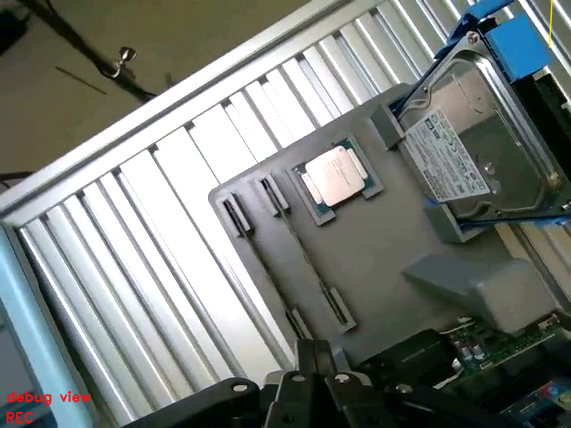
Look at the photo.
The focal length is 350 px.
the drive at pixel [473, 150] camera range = 8.0 inches
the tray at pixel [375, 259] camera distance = 12.0 inches
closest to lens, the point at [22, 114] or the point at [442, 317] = The point at [442, 317]
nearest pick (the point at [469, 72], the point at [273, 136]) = The point at [469, 72]
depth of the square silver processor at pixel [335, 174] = 11.6 inches
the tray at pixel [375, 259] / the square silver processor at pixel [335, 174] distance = 3.2 inches
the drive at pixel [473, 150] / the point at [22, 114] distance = 55.7 inches
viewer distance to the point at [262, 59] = 12.8 inches
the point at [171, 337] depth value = 12.5 inches
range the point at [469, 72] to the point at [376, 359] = 8.3 inches
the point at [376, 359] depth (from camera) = 10.8 inches
